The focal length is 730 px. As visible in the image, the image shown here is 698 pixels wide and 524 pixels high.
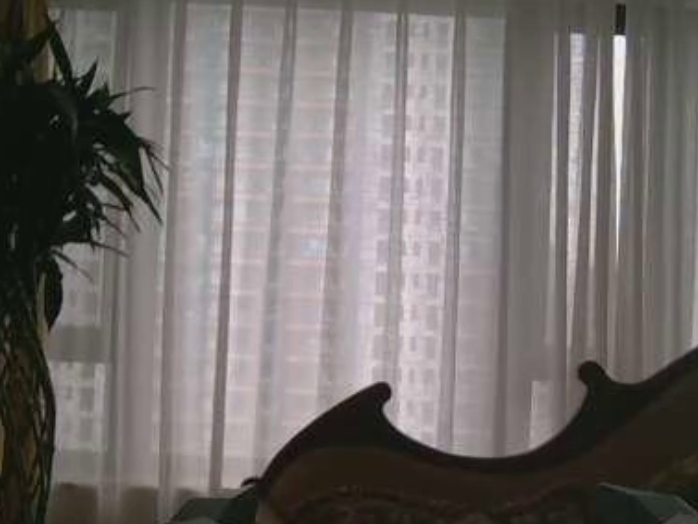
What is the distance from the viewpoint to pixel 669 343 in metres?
2.414

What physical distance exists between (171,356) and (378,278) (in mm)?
735

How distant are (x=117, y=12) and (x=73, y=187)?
104.9cm

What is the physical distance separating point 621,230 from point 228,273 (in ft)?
4.386

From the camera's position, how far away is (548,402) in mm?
2392

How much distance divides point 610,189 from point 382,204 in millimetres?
781

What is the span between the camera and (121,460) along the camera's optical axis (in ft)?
7.943

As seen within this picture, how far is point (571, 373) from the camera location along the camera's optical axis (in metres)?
2.379

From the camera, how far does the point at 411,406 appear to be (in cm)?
239.7

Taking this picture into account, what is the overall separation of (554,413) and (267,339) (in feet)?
3.256

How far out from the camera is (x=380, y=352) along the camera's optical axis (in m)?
2.418

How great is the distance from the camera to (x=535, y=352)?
241.2cm

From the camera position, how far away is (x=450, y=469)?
1.787m

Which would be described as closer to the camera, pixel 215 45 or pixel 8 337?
pixel 8 337

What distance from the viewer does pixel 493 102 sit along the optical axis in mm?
2509

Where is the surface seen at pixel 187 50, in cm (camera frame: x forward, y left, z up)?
(255.3, 53.8, 70.2)

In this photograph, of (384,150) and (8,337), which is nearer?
(8,337)

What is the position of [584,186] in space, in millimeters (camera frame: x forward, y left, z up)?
(2476, -801, 257)

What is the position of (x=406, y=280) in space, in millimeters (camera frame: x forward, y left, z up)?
(2445, -192, -65)

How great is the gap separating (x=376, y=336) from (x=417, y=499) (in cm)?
85.5

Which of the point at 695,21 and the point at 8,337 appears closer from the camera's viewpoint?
the point at 8,337
